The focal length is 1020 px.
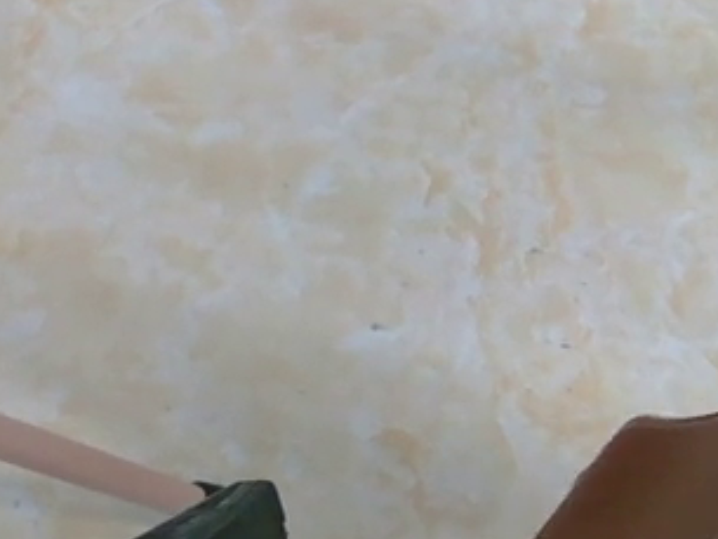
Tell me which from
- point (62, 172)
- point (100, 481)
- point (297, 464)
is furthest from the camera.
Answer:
point (62, 172)

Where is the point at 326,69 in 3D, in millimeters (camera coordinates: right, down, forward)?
(-14, -101, 544)

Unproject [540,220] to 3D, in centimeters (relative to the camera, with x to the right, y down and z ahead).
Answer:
(8.7, -2.4, 48.7)

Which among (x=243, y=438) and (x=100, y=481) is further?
(x=243, y=438)

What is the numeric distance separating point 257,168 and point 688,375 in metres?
0.225

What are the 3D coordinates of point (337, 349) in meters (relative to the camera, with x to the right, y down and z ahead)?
(-0.008, 0.035, 0.451)

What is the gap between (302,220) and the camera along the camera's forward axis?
490 mm

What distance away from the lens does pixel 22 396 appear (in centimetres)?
44.3

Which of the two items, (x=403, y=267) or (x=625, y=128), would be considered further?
(x=625, y=128)

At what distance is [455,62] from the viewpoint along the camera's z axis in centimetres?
54.5

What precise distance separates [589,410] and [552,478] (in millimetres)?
37

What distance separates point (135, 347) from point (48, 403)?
41mm

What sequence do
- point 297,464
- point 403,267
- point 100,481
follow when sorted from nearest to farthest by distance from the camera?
point 100,481 < point 297,464 < point 403,267

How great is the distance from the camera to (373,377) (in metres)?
0.442

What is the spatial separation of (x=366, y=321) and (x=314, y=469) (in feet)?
0.242

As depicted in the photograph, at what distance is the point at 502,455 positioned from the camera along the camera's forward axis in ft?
1.375

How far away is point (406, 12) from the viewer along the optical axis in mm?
566

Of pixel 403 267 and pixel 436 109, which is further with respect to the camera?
pixel 436 109

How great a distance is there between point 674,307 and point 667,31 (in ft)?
0.596

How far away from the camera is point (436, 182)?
0.501 meters

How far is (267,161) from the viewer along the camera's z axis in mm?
510

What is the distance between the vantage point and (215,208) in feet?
1.626

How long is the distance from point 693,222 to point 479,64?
0.142m
